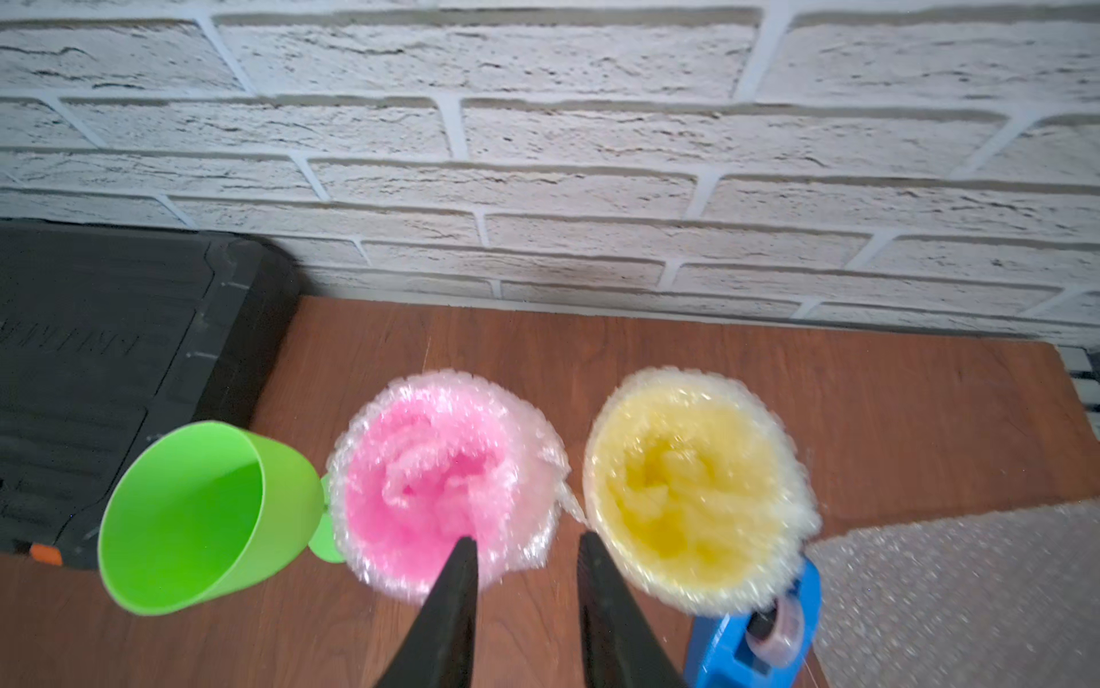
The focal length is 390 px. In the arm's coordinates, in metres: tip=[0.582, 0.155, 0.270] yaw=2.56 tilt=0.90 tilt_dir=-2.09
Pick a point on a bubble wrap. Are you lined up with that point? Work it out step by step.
Bubble wrap: at (448, 462)
Going straight down, the gripper lands at: (558, 541)
Error right in the picture ≈ -0.052 m
Error up in the picture ≈ 0.036 m
Picture right, in the arm's axes = (cos(yaw), sin(yaw)) = (cos(2.56), sin(2.56)) = (-0.836, 0.549)
Picture up, in the arm's axes = (-sin(yaw), cos(yaw)) = (-0.549, -0.836)
Move = error right × picture right + error up × picture up = -0.052 × (-0.836, 0.549) + 0.036 × (-0.549, -0.836) = (0.024, -0.059) m
Goal = tip + move = (0.582, 0.155) + (0.024, -0.059) = (0.606, 0.096) m
Length of the move = √(0.024² + (-0.059)²) = 0.064 m
Lined up (within 0.02 m)? 0.064 ≥ 0.02, so no
